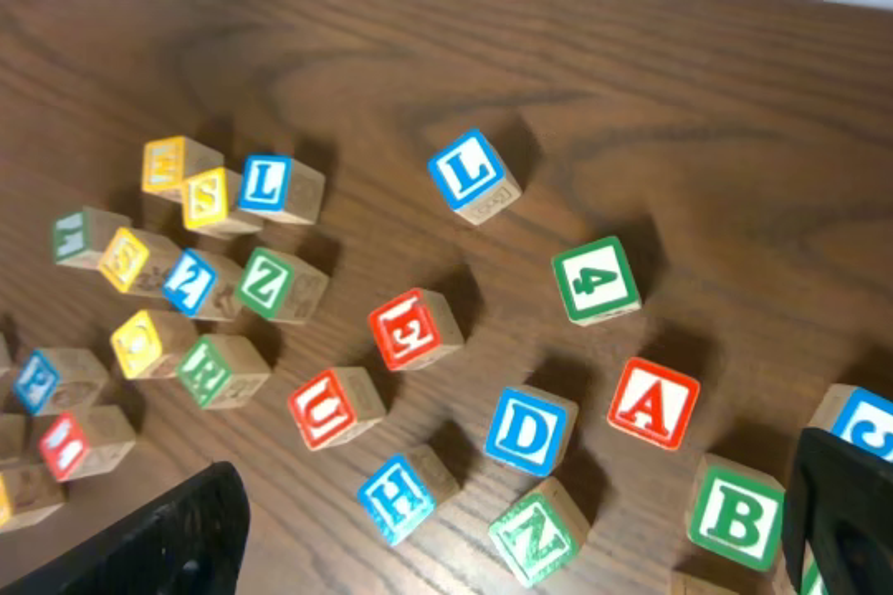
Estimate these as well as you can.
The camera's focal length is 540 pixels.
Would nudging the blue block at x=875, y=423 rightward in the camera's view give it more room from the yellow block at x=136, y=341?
yes
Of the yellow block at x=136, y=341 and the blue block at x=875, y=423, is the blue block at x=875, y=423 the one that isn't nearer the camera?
no
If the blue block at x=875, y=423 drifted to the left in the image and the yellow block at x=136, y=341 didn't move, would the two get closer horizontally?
yes
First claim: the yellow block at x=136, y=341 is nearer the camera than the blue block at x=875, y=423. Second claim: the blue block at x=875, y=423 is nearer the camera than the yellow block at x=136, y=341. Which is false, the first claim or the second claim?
the first claim
